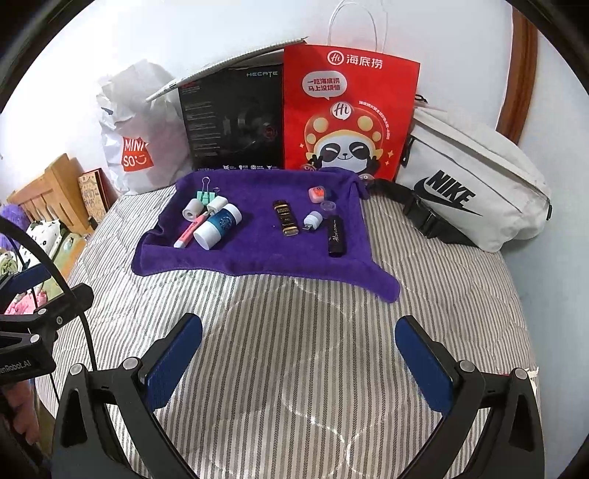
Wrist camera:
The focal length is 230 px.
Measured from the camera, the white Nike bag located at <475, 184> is 289 millimeters away.
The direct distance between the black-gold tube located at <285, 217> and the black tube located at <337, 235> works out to 87 millimeters.
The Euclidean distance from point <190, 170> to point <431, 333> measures 567 millimeters.
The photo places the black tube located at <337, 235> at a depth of 331 millimeters.
